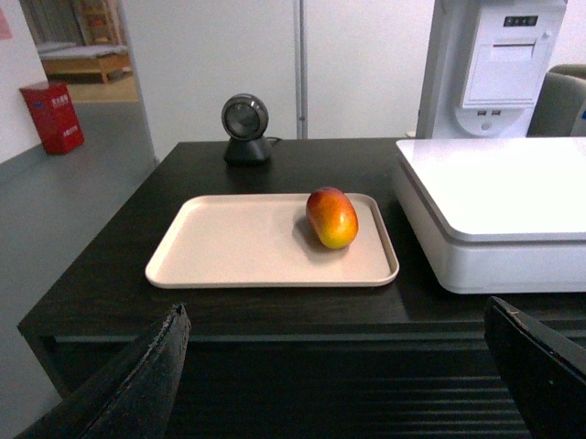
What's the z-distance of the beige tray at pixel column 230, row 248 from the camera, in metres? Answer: ~0.49 metres
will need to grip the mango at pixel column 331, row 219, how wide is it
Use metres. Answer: ~0.06 metres
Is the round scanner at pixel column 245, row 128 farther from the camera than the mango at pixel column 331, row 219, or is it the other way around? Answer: the round scanner
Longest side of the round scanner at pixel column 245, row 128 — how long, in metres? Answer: ~0.14 metres
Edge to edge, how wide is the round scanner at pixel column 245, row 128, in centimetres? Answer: ~8 centimetres
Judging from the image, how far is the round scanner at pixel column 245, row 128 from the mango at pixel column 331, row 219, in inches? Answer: ~14 inches
